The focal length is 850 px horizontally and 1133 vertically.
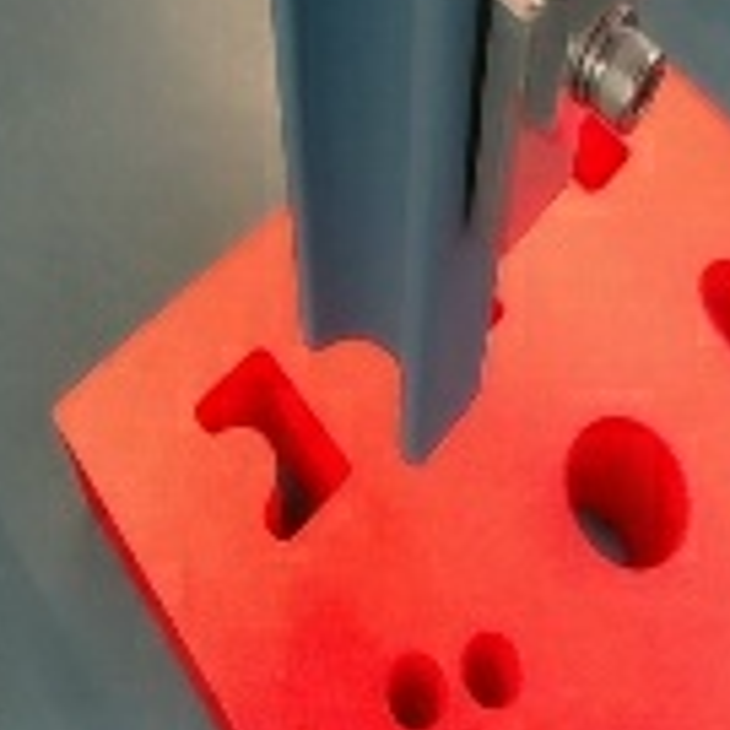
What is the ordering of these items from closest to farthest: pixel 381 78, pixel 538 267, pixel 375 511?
pixel 381 78
pixel 375 511
pixel 538 267

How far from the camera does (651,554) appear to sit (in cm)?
26.5

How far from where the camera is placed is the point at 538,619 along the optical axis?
8.98 inches

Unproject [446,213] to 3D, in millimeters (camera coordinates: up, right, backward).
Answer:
(19, 13, -136)

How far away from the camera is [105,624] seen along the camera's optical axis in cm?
27.2

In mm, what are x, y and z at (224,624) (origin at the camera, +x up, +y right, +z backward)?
(-50, -36, -223)

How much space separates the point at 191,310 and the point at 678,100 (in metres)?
0.184

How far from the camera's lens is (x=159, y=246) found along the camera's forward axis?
12.83 inches

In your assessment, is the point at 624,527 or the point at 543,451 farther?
the point at 624,527

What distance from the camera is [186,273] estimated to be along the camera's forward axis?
322 mm

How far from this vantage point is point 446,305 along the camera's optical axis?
0.506 feet

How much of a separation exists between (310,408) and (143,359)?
0.167 ft

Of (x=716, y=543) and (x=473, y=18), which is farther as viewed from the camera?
(x=716, y=543)

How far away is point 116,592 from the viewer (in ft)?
0.905

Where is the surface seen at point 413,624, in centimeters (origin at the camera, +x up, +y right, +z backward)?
(-5.0, 1.3, -22.6)

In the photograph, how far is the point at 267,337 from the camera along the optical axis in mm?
255

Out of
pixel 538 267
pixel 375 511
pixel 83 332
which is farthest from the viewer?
pixel 83 332

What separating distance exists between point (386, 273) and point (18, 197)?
0.704ft

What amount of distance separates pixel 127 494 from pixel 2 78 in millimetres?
190

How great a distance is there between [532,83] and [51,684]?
21.7cm

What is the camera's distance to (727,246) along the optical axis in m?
0.278

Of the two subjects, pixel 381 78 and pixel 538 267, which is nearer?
pixel 381 78

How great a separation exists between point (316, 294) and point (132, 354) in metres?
0.089
